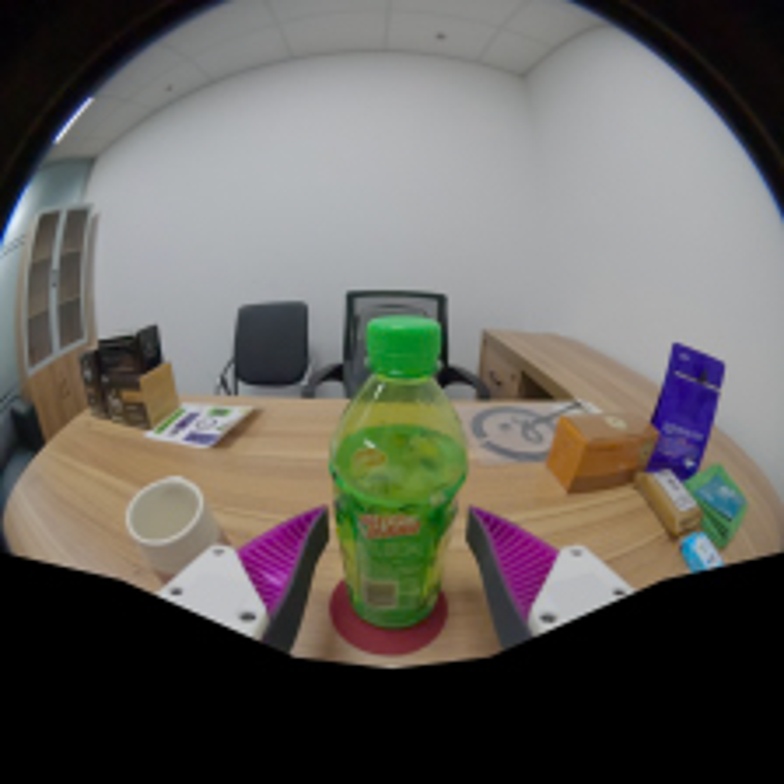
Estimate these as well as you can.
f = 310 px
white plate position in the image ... No white plate in view
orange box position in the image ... column 596, row 449
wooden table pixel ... column 264, row 481
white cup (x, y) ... column 169, row 526
